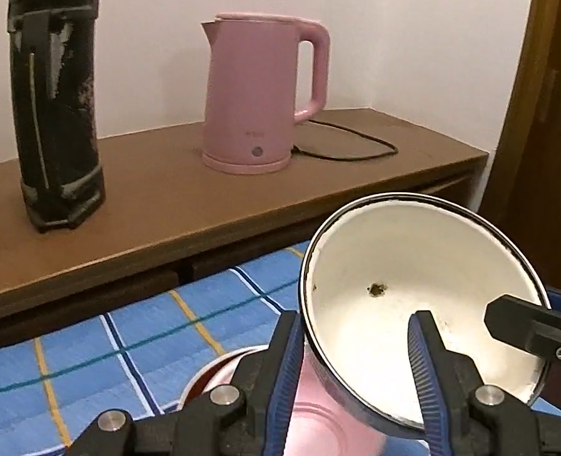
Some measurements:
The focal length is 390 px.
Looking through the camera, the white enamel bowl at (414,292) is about 18 cm away.
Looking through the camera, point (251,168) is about 55 cm away.
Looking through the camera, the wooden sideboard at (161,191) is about 49 cm away.
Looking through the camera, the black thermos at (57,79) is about 33 cm away.
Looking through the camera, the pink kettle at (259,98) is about 52 cm away.
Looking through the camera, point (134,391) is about 28 cm away.
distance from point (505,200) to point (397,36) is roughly 52 cm
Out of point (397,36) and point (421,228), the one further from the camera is point (397,36).
